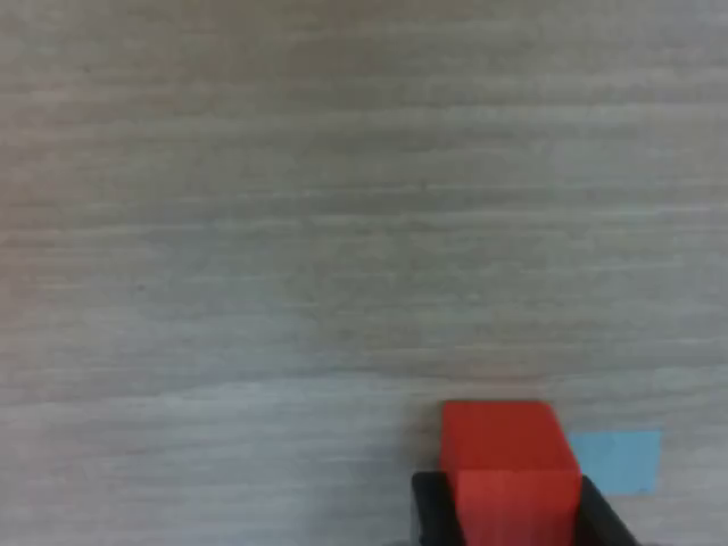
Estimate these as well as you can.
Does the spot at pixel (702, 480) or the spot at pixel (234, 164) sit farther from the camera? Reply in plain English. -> Farther: the spot at pixel (702, 480)
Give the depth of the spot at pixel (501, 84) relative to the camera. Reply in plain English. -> Approximately 5 inches.
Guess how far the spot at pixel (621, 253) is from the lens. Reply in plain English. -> Its depth is about 6 inches.
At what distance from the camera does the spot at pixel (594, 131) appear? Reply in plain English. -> I'd estimate 6 inches.
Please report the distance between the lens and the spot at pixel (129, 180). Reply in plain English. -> It's roughly 6 inches from the lens.
